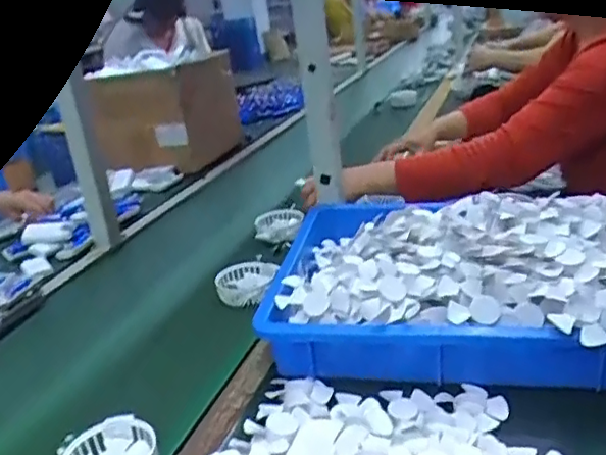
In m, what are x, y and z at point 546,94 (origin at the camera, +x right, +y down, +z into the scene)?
(0.409, -0.224, 1.014)

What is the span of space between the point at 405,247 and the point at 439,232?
0.051m

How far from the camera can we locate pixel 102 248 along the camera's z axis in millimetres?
1091

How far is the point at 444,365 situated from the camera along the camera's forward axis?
2.128 feet

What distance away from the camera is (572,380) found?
0.620m

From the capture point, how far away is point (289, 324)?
0.678m

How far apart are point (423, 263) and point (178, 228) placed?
0.741 metres

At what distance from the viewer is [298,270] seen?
2.633 ft

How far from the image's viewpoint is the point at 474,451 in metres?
0.536

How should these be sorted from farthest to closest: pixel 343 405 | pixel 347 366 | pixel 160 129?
pixel 160 129
pixel 347 366
pixel 343 405

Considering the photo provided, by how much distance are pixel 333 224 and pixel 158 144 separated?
0.710 meters

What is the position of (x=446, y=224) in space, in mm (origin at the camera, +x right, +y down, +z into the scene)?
(187, -3, 786)

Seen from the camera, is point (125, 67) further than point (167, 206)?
Yes

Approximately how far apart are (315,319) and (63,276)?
0.568 metres

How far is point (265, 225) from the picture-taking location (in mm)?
1112

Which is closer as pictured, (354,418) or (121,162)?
(354,418)

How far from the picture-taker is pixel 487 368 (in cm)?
64.2

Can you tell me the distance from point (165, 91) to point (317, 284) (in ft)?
3.039

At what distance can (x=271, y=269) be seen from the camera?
920 millimetres

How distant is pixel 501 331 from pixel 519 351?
0.030m

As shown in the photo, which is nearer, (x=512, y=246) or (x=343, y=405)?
(x=343, y=405)

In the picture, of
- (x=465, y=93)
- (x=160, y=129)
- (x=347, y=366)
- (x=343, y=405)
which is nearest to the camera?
(x=343, y=405)

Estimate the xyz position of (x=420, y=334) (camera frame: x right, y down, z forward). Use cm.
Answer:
(12.3, 11.1, 63.1)
